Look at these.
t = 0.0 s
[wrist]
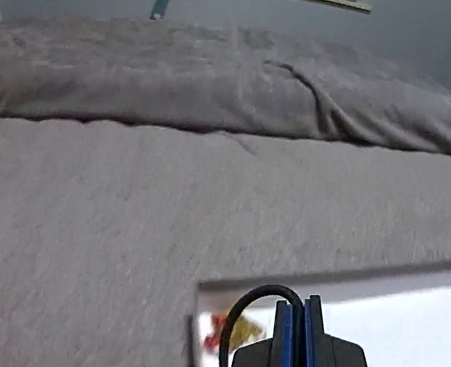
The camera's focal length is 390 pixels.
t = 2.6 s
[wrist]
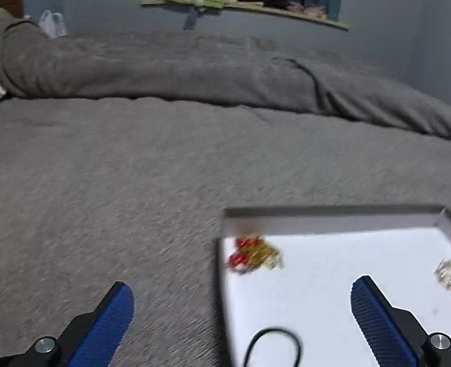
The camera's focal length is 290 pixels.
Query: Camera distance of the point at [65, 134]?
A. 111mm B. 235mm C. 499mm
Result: C
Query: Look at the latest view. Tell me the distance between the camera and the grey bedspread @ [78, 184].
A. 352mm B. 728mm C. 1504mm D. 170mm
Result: A
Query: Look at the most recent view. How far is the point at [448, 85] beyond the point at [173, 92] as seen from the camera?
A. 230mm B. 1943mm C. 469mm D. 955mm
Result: D
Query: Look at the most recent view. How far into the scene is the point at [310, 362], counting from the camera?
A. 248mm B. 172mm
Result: B
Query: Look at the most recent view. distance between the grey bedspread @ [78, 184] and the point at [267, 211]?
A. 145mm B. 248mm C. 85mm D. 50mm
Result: B
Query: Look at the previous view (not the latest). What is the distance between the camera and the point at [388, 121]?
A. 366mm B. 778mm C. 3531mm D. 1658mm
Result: B
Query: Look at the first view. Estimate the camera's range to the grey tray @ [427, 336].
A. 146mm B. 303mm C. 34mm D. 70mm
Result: B
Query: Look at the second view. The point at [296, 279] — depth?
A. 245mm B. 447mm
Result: A
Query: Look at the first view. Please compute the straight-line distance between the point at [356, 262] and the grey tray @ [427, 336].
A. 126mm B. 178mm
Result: A
